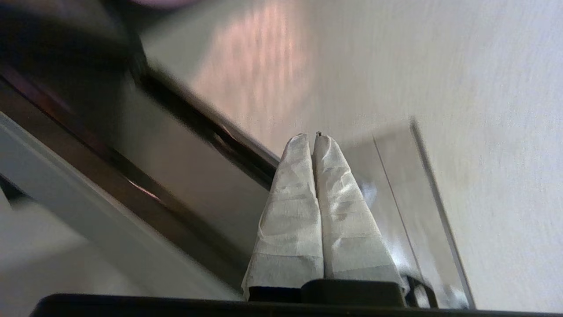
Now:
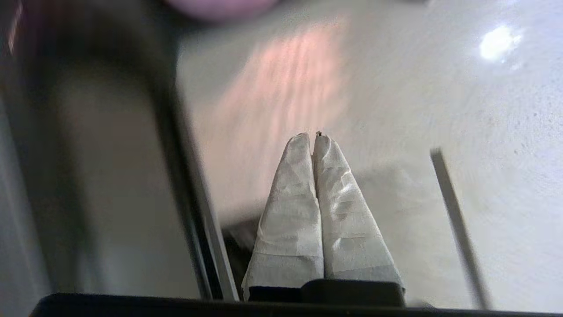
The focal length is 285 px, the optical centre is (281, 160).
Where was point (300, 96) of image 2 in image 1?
[268, 72]
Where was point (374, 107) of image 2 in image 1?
[343, 80]
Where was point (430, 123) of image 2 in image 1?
[403, 94]
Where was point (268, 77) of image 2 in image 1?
[236, 56]
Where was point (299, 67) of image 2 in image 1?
[265, 43]
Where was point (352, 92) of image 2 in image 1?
[320, 66]
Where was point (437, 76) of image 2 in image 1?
[412, 42]
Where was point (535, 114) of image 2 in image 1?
[529, 79]
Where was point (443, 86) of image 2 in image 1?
[418, 53]
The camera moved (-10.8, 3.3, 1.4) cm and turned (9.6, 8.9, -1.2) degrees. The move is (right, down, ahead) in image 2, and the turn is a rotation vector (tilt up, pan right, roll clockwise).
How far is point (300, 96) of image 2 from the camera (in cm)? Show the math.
In image 1: (268, 72)
Lens distortion: small
With the camera's turn undone = (268, 72) rotated by (-9.6, -8.9, 1.2) degrees = (226, 120)
Shift in x = 226 - 300 = -74 px
Pixels from centre = 226 - 281 = -55 px
Depth = (focal length · move right - pixels from centre · move ahead) / shift = (285 · (-10.8) - (-55) · 1.4) / (-74) = (-3078 - (-77)) / (-74) = -3001 / (-74) = 40.6 cm
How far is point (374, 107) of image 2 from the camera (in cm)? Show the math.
In image 1: (343, 80)
Lens distortion: small
With the camera's turn undone = (343, 80) rotated by (-9.6, -8.9, 1.2) degrees = (298, 132)
Shift in x = 298 - 374 = -76 px
Pixels from centre = 298 - 281 = 17 px
Depth = (focal length · move right - pixels from centre · move ahead) / shift = (285 · (-10.8) - 17 · 1.4) / (-76) = (-3078 - 23.8) / (-76) = -3101.8 / (-76) = 40.8 cm
